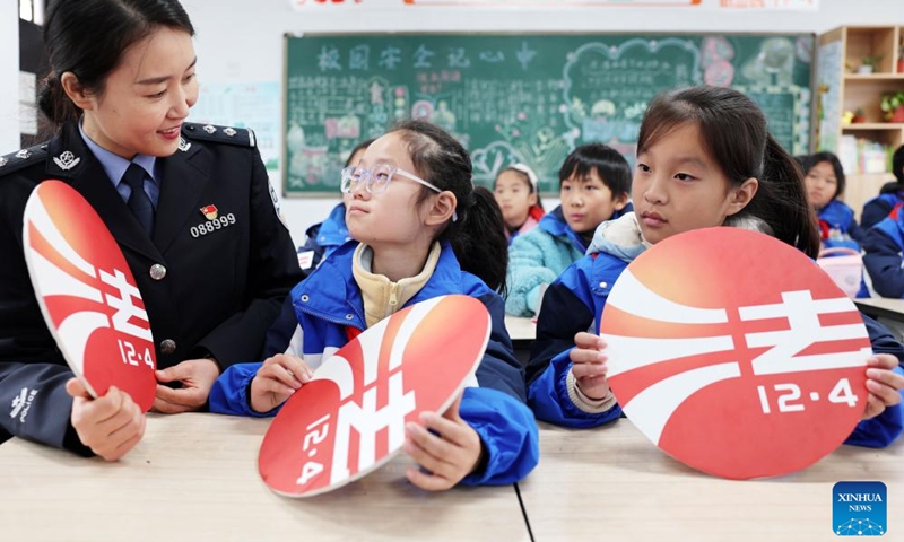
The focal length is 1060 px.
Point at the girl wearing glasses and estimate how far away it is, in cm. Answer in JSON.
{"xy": [390, 277], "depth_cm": 185.1}
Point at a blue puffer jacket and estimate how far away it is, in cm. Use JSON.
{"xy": [344, 309], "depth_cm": 177.0}
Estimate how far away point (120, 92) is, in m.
1.68
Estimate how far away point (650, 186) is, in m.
1.78
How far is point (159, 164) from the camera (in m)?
1.84
